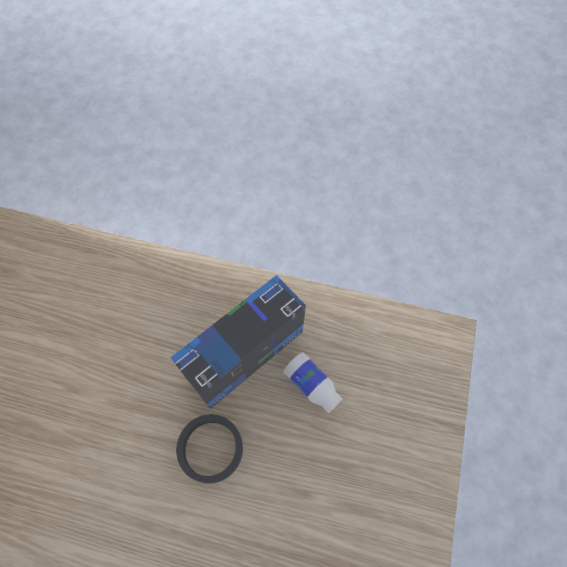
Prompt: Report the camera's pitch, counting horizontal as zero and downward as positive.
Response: 66 degrees

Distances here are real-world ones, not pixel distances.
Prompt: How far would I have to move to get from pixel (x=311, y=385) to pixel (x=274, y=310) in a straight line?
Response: 0.129 metres

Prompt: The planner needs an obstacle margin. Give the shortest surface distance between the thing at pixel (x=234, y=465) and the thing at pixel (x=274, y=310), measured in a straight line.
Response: 0.011 metres

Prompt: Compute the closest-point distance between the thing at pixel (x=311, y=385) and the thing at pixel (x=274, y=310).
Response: 0.031 metres

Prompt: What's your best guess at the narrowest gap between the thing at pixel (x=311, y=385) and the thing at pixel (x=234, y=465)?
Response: 0.107 metres

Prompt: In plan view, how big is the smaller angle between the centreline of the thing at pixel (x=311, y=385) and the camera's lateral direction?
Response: 47 degrees

